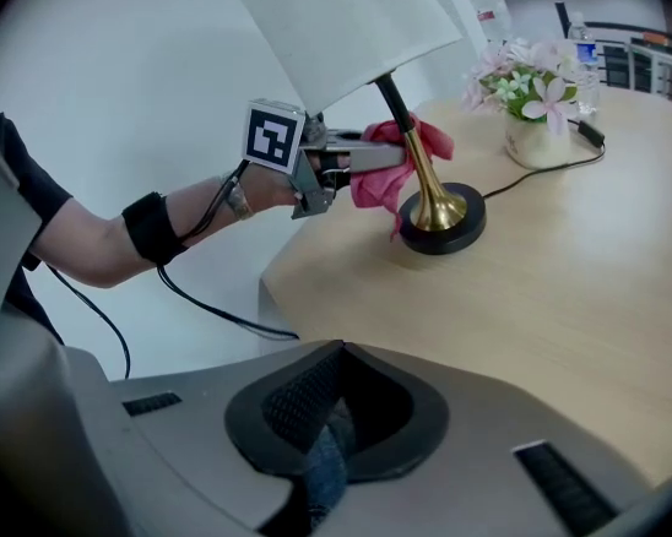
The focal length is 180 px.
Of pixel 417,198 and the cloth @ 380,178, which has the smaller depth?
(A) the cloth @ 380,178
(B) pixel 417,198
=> A
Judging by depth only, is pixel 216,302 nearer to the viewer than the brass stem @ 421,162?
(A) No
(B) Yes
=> A
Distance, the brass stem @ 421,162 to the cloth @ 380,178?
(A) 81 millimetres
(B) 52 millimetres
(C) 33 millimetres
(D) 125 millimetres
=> B
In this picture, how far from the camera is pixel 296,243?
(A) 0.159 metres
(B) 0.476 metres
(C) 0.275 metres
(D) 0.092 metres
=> B
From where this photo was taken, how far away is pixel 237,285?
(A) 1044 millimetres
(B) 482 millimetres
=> B
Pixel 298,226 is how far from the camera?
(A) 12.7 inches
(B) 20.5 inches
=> B
